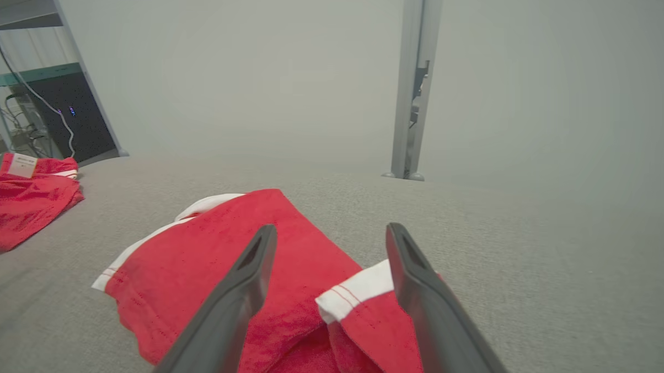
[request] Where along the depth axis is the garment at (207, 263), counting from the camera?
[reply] 19.5 centimeters
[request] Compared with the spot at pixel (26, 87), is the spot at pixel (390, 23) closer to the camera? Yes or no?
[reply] Yes
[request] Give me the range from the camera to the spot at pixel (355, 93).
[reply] 66.7 centimeters
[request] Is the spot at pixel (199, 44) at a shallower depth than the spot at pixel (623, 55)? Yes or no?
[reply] No
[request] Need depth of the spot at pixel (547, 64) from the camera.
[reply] 53.4 centimeters
